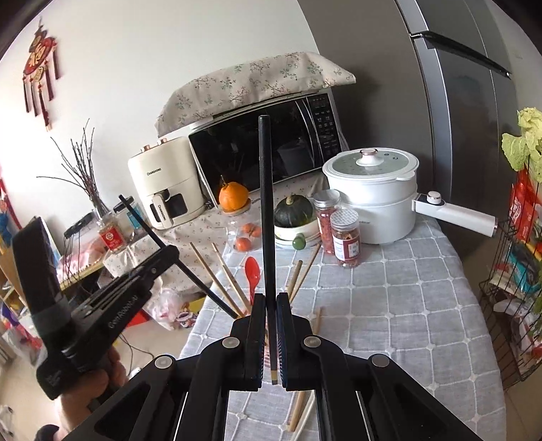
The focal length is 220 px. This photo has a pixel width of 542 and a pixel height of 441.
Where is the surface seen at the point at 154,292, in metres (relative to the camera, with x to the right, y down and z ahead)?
(-0.475, 0.281, 0.767)

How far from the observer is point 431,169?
0.505m

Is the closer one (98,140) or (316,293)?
(316,293)

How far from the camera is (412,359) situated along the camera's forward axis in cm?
23.0

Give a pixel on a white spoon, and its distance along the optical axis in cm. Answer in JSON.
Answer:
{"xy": [303, 424], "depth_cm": 20.0}

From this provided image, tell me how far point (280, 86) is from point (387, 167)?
0.364 meters

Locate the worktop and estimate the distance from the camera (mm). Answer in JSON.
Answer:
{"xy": [395, 313], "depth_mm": 313}

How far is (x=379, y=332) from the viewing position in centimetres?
29.7

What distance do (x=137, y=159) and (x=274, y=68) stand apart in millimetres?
505

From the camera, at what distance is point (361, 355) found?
0.896ft

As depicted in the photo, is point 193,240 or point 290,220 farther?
point 193,240

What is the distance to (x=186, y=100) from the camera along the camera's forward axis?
0.497 m

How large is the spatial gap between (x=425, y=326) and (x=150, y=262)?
403 mm

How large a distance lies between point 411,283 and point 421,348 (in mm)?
140

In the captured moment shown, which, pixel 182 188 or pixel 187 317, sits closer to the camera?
pixel 182 188

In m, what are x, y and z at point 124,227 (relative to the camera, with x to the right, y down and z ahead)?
(-0.545, 0.014, 0.684)

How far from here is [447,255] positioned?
36.4cm

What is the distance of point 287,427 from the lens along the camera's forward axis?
0.202m

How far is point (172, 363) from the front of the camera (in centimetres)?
6.0
